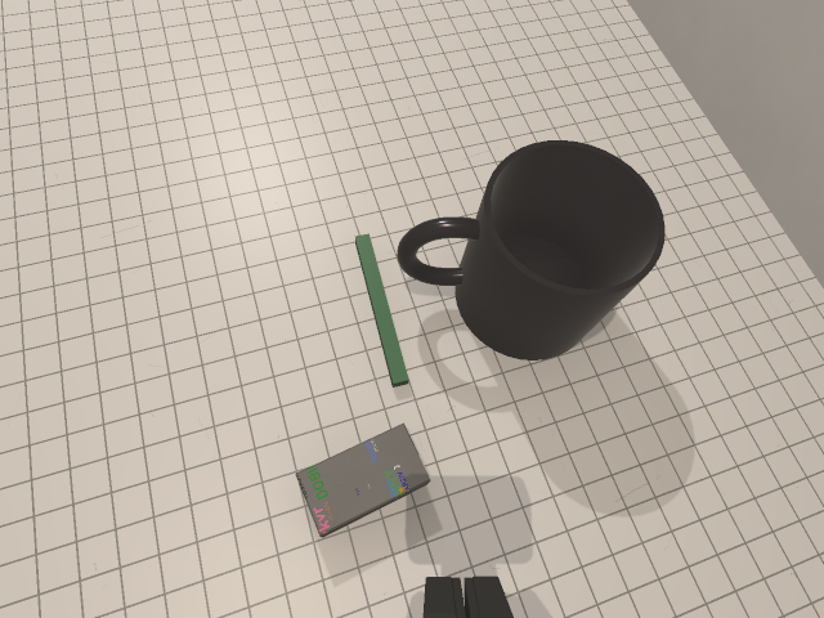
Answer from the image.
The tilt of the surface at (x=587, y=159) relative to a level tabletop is 90°.
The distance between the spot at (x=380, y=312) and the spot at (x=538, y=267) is 0.100 m.
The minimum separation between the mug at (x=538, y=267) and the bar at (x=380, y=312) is 0.021 m.
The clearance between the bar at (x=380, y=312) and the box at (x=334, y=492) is 0.024 m.
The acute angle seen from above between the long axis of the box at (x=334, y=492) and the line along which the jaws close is 25°.
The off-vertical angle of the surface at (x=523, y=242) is 90°.
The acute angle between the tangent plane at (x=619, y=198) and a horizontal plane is 90°.
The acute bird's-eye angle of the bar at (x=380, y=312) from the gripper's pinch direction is 76°.
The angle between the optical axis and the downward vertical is 25°.
